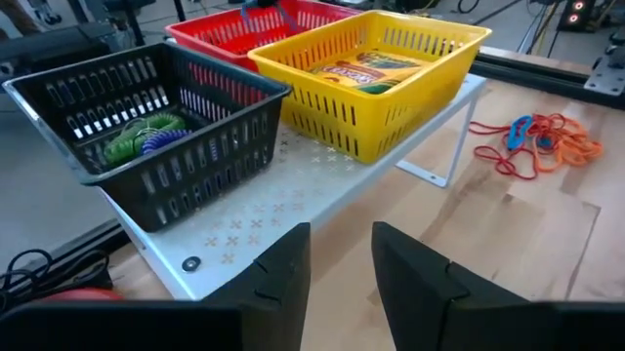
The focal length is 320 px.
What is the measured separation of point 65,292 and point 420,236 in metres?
0.339

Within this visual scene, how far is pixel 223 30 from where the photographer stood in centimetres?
31.0

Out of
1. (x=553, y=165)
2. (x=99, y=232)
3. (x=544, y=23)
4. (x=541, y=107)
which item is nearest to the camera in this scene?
(x=99, y=232)

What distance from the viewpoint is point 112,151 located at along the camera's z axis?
0.218 meters

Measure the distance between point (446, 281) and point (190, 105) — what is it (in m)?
0.255

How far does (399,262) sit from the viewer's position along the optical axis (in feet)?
0.266

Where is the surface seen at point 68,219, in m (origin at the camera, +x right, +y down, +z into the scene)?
(-1.243, 0.209, 1.577)

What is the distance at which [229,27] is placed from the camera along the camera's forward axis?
1.031 feet

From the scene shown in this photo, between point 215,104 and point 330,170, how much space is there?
10.4cm

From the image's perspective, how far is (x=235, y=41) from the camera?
323 millimetres

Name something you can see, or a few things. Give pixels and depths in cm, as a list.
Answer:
- yellow basket [381,82]: 21.4 cm
- black basket [147,137]: 21.5 cm

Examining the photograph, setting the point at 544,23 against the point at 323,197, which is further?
the point at 544,23

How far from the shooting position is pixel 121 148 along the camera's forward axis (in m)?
0.219

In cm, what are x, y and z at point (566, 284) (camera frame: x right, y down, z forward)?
(22.9, 9.6, 28.4)

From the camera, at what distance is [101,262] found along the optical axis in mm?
321

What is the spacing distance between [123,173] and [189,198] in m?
0.042

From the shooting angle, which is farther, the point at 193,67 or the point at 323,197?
the point at 193,67

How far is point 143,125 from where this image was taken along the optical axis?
9.33 inches
